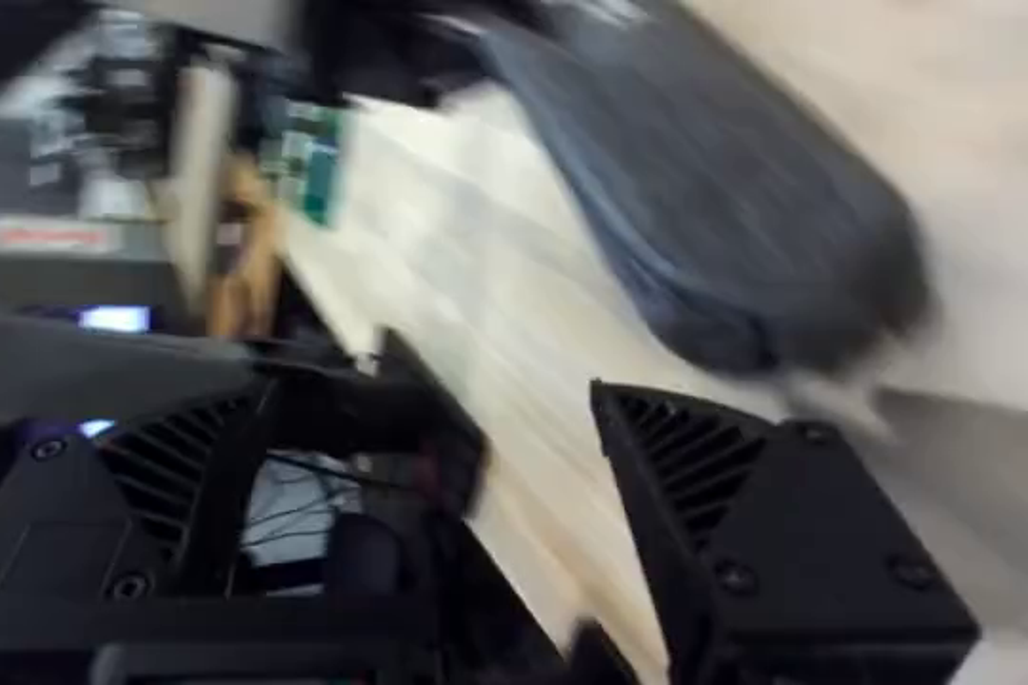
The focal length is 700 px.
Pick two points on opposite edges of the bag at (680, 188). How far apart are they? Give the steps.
True size ≈ 9.1 cm
Opposite edges: (599, 240), (807, 110)
Apparent size = √((807 - 599)² + (240 - 110)²) = 245 px
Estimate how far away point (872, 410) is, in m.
0.247
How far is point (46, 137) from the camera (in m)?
4.995
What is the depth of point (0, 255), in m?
2.976
